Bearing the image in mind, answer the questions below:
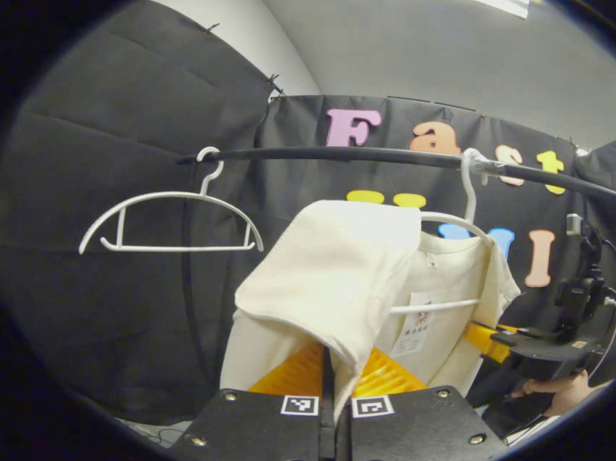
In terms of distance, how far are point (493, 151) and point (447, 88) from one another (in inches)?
77.54

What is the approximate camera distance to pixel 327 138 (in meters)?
1.133

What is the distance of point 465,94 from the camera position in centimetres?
184.4

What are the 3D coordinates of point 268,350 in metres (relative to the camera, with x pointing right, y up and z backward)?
(-0.027, -0.086, -0.127)

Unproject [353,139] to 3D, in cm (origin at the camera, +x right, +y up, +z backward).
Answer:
(22.4, 53.3, -109.7)

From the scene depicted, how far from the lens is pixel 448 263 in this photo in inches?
9.69

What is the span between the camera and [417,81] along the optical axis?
2.006m

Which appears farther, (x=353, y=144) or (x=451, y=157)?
(x=353, y=144)

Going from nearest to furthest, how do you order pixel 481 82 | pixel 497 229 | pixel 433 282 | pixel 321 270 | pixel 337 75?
pixel 321 270 < pixel 433 282 < pixel 497 229 < pixel 481 82 < pixel 337 75

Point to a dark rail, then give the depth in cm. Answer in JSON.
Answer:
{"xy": [380, 155], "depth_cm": 28.0}

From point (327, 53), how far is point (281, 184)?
2214 millimetres

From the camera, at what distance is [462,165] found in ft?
0.689

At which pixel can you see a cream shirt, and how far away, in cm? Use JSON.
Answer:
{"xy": [336, 278], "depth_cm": 13.7}

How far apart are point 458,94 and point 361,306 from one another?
3.158m

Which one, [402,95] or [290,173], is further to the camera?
[402,95]

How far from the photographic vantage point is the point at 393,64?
1.834m

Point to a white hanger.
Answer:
[449, 218]

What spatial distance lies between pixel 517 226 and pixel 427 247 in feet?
3.007

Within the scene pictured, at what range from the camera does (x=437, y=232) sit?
2.895ft

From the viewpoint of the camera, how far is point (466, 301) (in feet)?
0.784

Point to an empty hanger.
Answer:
[169,222]
